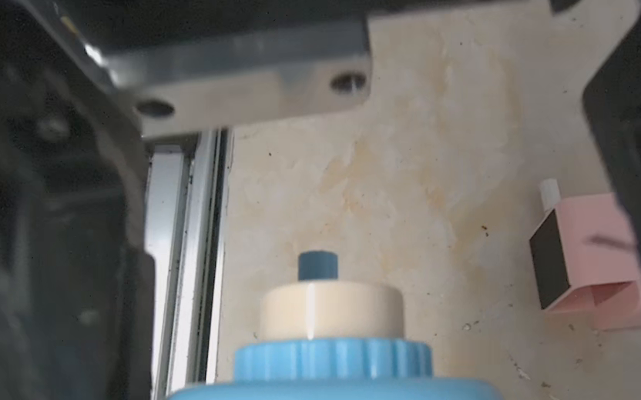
[request] checking depth order, the surface at (612, 63) or the surface at (443, 248) nearer the camera?
[a] the surface at (443, 248)
[b] the surface at (612, 63)
[reply] b
[request] distance from camera to the surface at (285, 361)?
[a] 15 cm
[b] 7 cm
[reply] b
[request] For the log: distance between the surface at (253, 281) and the surface at (443, 248)?
[a] 12 cm
[b] 9 cm
[c] 18 cm
[d] 6 cm
[reply] a
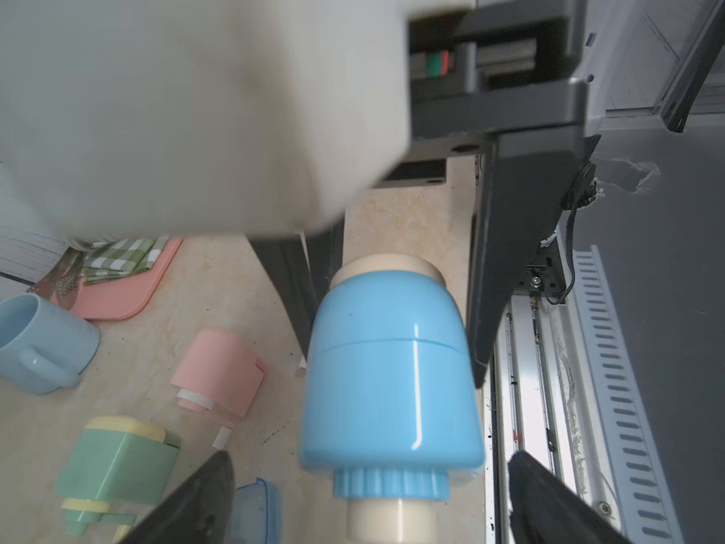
[request] checking depth order, the surface at (411, 314) or the surface at (233, 410) nearer the camera?
[a] the surface at (233, 410)
[b] the surface at (411, 314)
[reply] b
[request] distance from camera to the surface at (709, 299)?
[a] 21 cm
[b] 55 cm
[c] 34 cm
[reply] c
[request] For the log: distance between the surface at (649, 274) and the surface at (709, 299)?
[a] 9 cm
[b] 6 cm
[reply] b
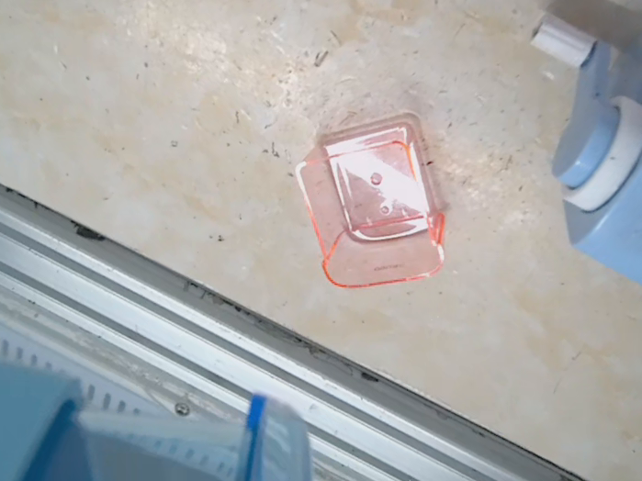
[request] distance from camera to the surface at (39, 207)?
[a] 36 cm
[b] 13 cm
[c] 21 cm
[d] 8 cm
[reply] a
[request] For the log: distance between the surface at (516, 313) and the surface at (185, 34)?
[a] 30 cm
[b] 20 cm
[reply] b
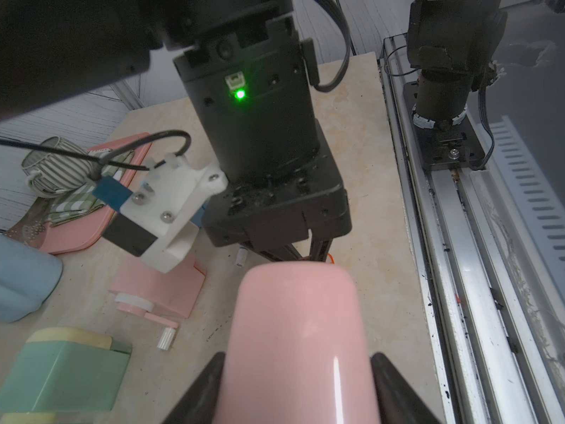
[request] distance from camera to the surface at (277, 366)?
[a] 7 cm
[b] 15 cm
[reply] a
[request] For the log: distance between the surface at (63, 288) and the surface at (277, 366)?
[a] 21 cm
[b] 10 cm
[c] 44 cm
[reply] c
